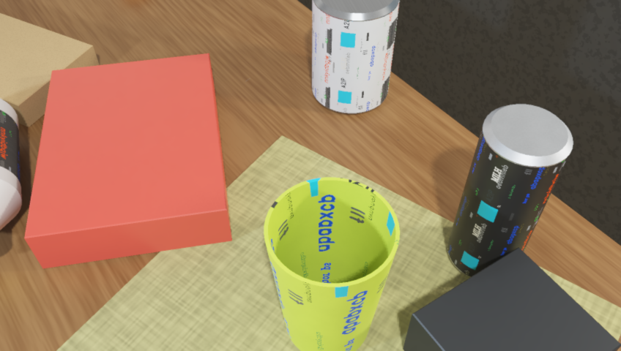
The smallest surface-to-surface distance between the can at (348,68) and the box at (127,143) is 3.7 inches.
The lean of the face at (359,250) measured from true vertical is 5 degrees.
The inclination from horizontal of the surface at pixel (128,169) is 0 degrees.
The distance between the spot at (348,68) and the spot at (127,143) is 7.8 inches.
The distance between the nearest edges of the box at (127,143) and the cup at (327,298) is 2.6 inches.
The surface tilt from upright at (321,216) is 5 degrees.
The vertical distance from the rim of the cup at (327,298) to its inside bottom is 4.2 inches.
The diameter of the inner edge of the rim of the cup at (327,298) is 2.9 inches.
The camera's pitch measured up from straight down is 41 degrees.
